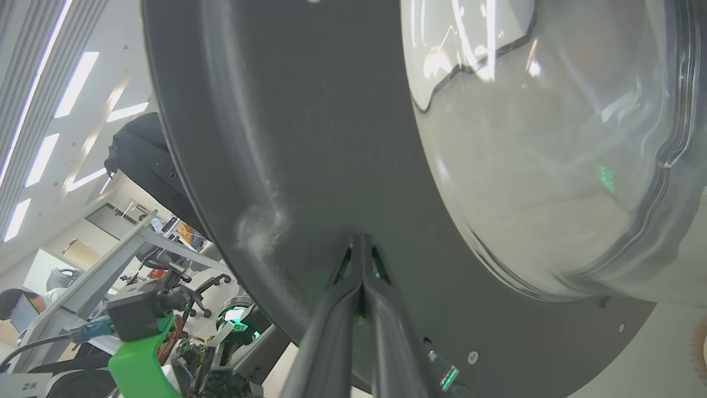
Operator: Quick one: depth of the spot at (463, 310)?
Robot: Around 14.3 centimetres.
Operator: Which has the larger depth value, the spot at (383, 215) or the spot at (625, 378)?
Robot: I think the spot at (625, 378).
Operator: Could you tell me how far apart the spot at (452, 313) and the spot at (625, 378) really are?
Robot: Approximately 45.7 centimetres.
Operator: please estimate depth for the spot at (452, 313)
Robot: That's 14.0 centimetres.
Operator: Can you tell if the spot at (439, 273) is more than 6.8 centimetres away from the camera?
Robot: yes
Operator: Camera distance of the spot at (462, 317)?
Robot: It's 14.3 centimetres away.
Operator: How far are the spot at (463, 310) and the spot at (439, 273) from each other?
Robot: Straight line: 2.5 centimetres.
